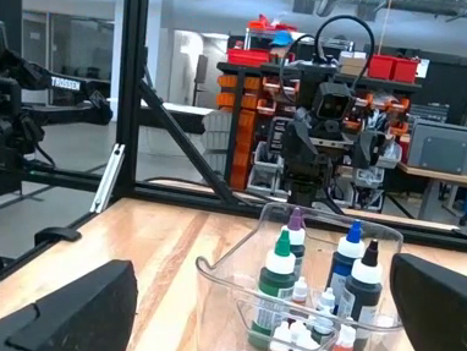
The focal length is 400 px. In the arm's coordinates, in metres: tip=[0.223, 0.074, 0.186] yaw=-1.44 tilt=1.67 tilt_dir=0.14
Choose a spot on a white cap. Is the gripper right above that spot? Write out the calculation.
White cap: at (279, 347)
Where the gripper would land: below the image
Error right in the image ≈ 0.042 m
Error up in the image ≈ 0.159 m
Image right, in the arm's axes = (cos(yaw), sin(yaw)) = (cos(-1.44), sin(-1.44)) = (0.130, -0.991)
Image up, in the arm's axes = (-sin(yaw), cos(yaw)) = (0.991, 0.130)
Move = error right * image right + error up * image up = 0.042 * (0.130, -0.991) + 0.159 * (0.991, 0.130) = (0.163, -0.021) m
Target = tip + move = (0.223, 0.074) + (0.163, -0.021) = (0.386, 0.053) m
Length of the move = sqrt(0.163^2 + (-0.021)^2) = 0.164 m
Lined up (within 0.02 m)? 0.164 >= 0.02, so no
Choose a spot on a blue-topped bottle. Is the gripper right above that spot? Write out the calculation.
Blue-topped bottle: at (350, 253)
Where the gripper would land: below the image
Error right in the image ≈ 0.124 m
Error up in the image ≈ 0.275 m
Image right, in the arm's axes = (cos(yaw), sin(yaw)) = (cos(-1.44), sin(-1.44)) = (0.130, -0.991)
Image up, in the arm's axes = (-sin(yaw), cos(yaw)) = (0.991, 0.130)
Move = error right * image right + error up * image up = 0.124 * (0.130, -0.991) + 0.275 * (0.991, 0.130) = (0.289, -0.087) m
Target = tip + move = (0.223, 0.074) + (0.289, -0.087) = (0.512, -0.013) m
Length of the move = sqrt(0.289^2 + (-0.087)^2) = 0.302 m
Lined up (within 0.02 m)? 0.302 >= 0.02, so no
